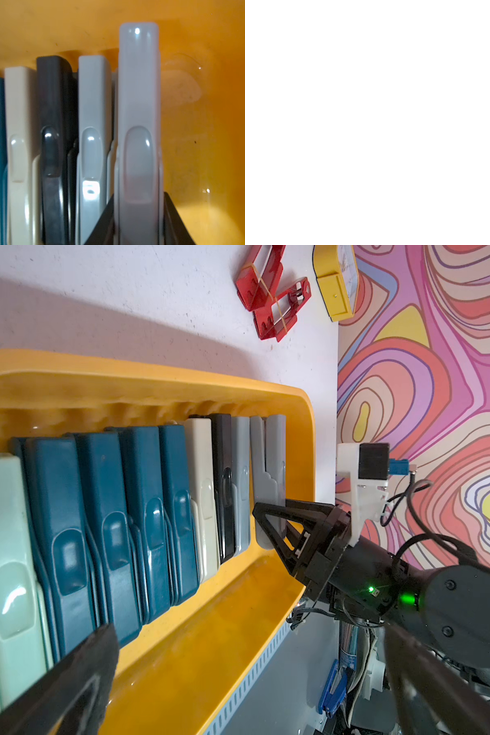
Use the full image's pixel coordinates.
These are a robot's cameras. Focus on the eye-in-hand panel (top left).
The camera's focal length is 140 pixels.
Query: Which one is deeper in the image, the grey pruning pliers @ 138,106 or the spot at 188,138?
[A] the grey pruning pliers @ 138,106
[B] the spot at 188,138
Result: B
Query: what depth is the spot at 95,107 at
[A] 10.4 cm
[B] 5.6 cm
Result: A
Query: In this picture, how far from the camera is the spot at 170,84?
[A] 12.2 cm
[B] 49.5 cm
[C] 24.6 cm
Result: A
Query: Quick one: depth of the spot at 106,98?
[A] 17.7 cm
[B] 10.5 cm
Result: B
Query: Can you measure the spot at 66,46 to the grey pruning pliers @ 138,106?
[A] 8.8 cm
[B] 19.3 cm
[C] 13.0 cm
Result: A
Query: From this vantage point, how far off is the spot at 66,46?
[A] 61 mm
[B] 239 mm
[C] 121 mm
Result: C
